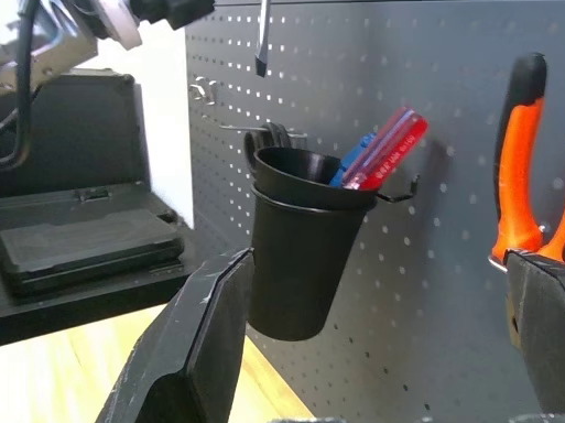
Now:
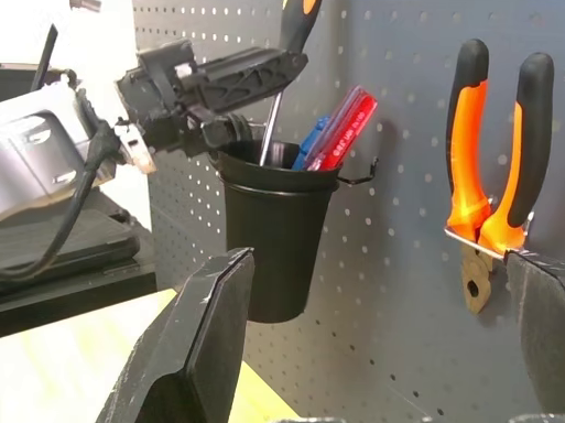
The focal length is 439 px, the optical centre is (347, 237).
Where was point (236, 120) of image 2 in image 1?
[275, 130]
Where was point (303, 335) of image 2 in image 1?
[336, 352]
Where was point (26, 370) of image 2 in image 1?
[70, 367]
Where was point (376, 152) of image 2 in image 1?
[420, 171]
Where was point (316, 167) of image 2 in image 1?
[355, 186]
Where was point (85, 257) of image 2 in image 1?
[133, 256]
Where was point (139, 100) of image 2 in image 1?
moved
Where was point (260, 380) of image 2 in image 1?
[291, 393]
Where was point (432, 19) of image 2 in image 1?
[484, 28]
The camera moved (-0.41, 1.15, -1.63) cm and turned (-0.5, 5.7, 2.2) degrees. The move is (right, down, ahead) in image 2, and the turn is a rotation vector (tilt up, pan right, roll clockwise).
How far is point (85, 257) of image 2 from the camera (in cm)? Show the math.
In image 1: (133, 256)
Lens distortion: small
Corrected for the turn = (133, 256) rotated by (0.5, -5.7, -2.2) degrees = (77, 263)
Disparity in x = 77 − 85 = -8 px, too small to triangulate
Depth ≈ 90.8 cm
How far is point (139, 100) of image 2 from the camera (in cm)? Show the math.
In image 1: it moved, so can't triangulate
Depth ≈ 24.2 cm
